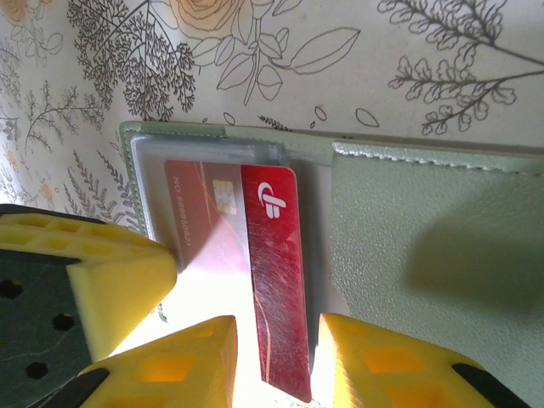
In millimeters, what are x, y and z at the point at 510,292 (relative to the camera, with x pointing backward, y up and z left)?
(-73, -20, -52)

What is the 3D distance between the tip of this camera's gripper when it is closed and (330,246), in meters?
0.028

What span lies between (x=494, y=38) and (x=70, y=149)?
20.7 cm

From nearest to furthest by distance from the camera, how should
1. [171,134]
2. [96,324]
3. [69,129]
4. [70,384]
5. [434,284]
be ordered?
1. [70,384]
2. [434,284]
3. [96,324]
4. [171,134]
5. [69,129]

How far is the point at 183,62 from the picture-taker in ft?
0.379

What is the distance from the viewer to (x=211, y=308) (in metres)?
0.137

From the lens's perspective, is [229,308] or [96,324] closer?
[96,324]

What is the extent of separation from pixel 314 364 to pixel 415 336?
0.130ft

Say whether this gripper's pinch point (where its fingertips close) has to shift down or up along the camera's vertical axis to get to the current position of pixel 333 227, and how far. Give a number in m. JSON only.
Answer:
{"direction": "up", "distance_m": 0.029}

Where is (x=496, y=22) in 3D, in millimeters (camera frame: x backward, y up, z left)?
(-63, 35, -43)

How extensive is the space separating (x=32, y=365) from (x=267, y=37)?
0.120 meters

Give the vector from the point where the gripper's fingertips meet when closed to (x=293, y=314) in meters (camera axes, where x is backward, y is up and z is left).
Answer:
(-0.014, 0.000, -0.005)

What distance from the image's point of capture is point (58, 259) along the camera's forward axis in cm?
9.9

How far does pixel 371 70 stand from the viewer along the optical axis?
79 mm

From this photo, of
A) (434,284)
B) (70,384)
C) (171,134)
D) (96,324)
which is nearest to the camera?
(70,384)

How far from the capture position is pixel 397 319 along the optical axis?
0.091 meters

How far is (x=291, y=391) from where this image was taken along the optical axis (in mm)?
121

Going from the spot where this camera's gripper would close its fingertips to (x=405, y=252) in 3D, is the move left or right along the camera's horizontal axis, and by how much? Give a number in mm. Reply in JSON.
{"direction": "right", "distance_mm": 33}

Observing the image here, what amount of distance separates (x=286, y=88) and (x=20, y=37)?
0.181 meters

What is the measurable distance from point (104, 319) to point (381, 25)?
114 mm

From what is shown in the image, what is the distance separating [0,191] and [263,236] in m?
0.337

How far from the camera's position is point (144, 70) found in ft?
0.425

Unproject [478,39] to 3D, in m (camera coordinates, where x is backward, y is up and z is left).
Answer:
(-0.065, 0.033, -0.041)

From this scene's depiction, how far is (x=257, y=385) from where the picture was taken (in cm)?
14.1

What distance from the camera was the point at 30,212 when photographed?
127mm

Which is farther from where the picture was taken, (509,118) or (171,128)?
(171,128)

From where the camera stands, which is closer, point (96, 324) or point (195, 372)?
point (195, 372)
